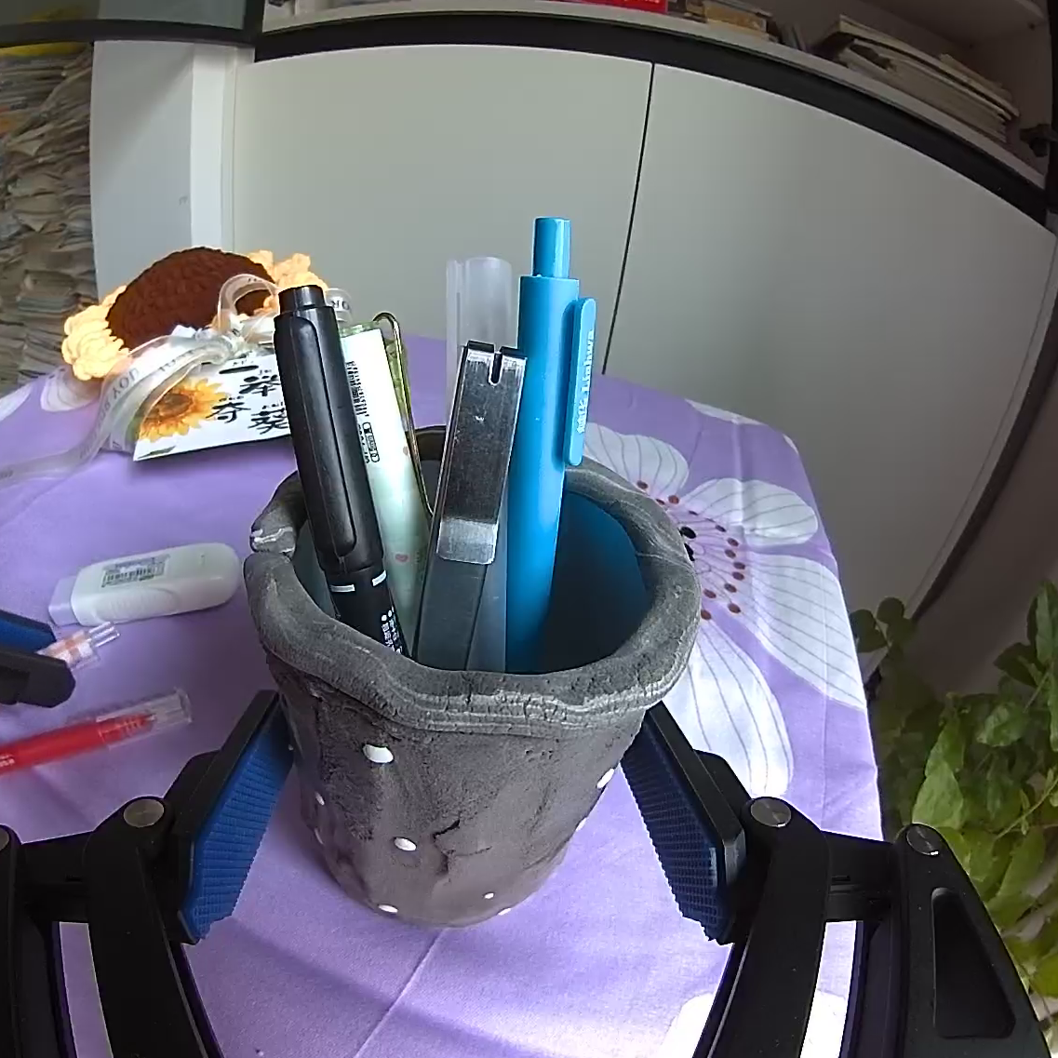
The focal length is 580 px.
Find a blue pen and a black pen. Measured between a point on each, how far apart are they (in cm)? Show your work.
Blue pen: at (543, 433), depth ≈ 9.2 cm
Black pen: at (329, 461), depth ≈ 8.4 cm
Difference in the image plane ≈ 3.4 cm
Depth difference = 9.2 - 8.4 = 0.8 cm
Distance = √(difference in the image plane² + depth difference²) = √(3.4² + 0.8²) = 3.5 cm
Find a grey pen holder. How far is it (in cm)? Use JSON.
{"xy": [464, 805], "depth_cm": 7.8}
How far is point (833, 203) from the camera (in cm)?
42.0
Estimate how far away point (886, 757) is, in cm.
36.5
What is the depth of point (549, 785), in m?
0.08
